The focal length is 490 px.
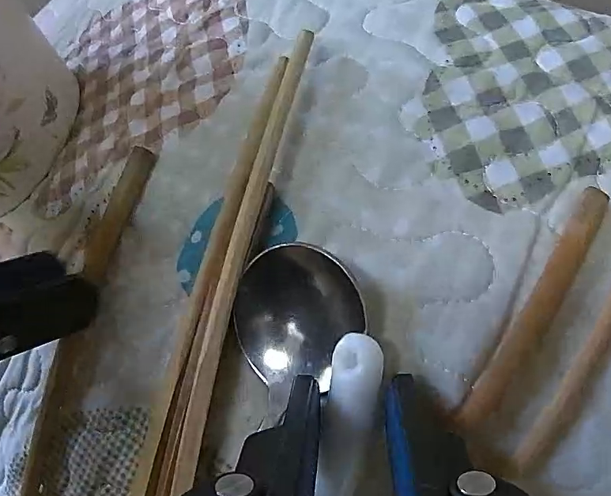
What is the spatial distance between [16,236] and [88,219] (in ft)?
0.17

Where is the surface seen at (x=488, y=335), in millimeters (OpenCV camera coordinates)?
(47, 22, 118)

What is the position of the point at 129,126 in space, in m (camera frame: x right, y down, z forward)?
(-0.075, -0.051, 0.192)

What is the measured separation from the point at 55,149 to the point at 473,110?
182 mm

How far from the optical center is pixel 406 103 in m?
0.15

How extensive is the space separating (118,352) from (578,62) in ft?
0.59

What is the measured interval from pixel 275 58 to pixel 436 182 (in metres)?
0.08

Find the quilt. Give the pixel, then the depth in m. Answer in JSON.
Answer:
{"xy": [497, 24], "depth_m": 0.148}

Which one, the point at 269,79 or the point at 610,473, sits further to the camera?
the point at 269,79

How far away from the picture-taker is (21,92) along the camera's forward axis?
177mm

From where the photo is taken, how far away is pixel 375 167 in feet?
0.48

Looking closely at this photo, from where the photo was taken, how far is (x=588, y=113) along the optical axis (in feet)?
0.41

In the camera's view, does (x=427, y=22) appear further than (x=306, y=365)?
Yes

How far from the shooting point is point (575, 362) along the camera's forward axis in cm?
10.7

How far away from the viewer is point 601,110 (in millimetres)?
125

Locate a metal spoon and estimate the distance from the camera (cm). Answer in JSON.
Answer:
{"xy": [299, 310], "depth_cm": 12.7}

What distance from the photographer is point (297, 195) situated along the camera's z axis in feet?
0.50

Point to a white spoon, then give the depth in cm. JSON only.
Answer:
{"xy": [355, 365], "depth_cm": 11.5}

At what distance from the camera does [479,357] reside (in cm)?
11.7

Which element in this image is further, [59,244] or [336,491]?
[59,244]
